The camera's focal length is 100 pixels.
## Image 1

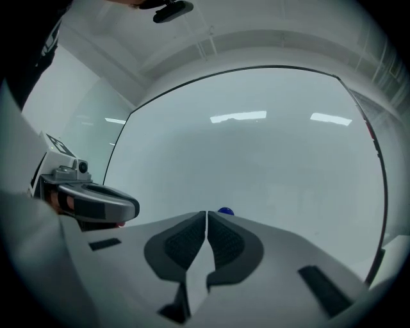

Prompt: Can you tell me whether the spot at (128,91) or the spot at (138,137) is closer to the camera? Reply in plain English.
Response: The spot at (138,137) is nearer the lens.

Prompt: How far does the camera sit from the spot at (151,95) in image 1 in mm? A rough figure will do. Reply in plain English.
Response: Approximately 1461mm.

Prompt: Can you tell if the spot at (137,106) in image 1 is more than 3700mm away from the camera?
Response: No

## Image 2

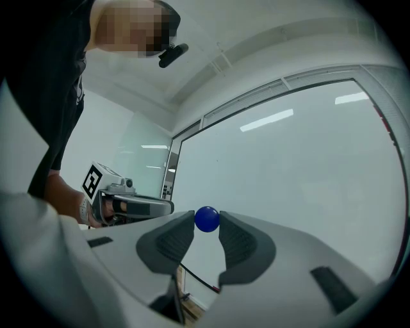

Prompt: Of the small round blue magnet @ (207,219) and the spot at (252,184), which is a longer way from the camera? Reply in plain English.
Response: It would be the spot at (252,184).

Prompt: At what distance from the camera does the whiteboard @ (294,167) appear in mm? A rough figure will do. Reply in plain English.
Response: The whiteboard @ (294,167) sits about 250mm away.

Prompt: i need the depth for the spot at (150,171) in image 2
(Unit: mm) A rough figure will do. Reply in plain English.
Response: That's 1532mm.

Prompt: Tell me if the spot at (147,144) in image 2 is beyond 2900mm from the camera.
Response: No

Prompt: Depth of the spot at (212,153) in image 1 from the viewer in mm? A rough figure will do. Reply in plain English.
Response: Estimated at 206mm.

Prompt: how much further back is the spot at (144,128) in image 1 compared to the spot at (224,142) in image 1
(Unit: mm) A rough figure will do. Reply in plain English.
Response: 177mm behind.

